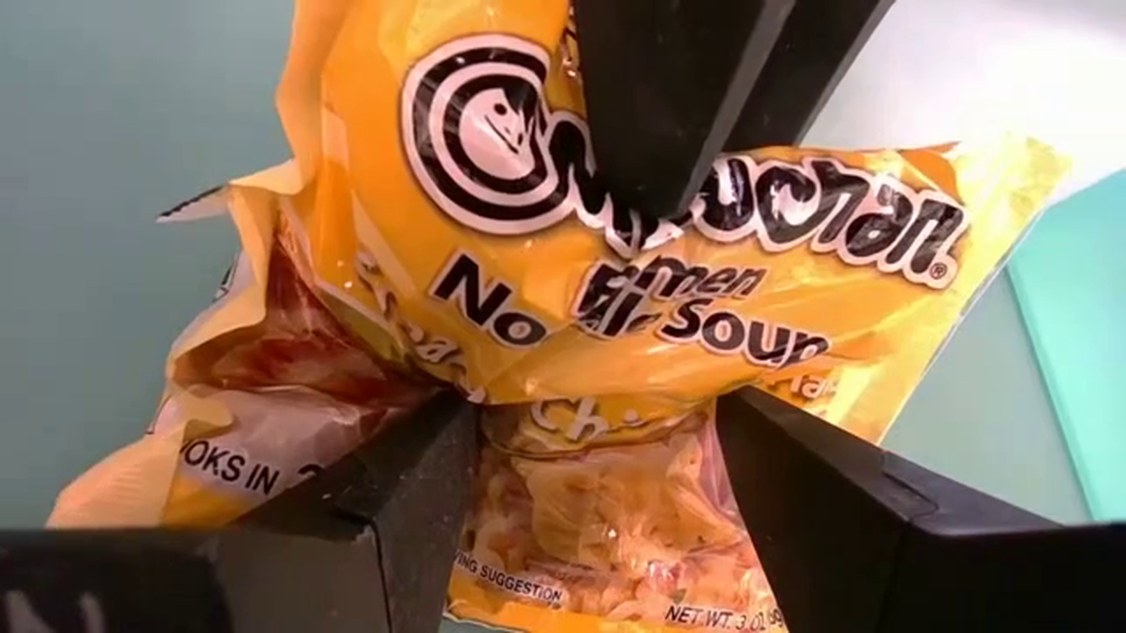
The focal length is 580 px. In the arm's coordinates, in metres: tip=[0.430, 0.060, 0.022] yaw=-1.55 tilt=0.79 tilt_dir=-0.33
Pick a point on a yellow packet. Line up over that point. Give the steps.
Yellow packet: pixel (669, 229)
Going straight down, the gripper lands at: (618, 415)
Error right in the image ≈ -0.009 m (measured parallel to the ground, though from here the point appears right of the landing spot)
Error up in the image ≈ 0.018 m
Image right, in the arm's axes = (cos(yaw), sin(yaw)) = (cos(-1.55), sin(-1.55)) = (0.021, -1.000)
Image up, in the arm's axes = (-sin(yaw), cos(yaw)) = (1.000, 0.021)
Move = error right * image right + error up * image up = -0.009 * (0.021, -1.000) + 0.018 * (1.000, 0.021) = (0.018, 0.009) m
New position = tip + move = (0.430, 0.060) + (0.018, 0.009) = (0.448, 0.069) m
Length of the move = sqrt(0.018^2 + 0.009^2) = 0.02012 m
Lined up before moving (within 0.02 m)? 0.02012 >= 0.02, so no
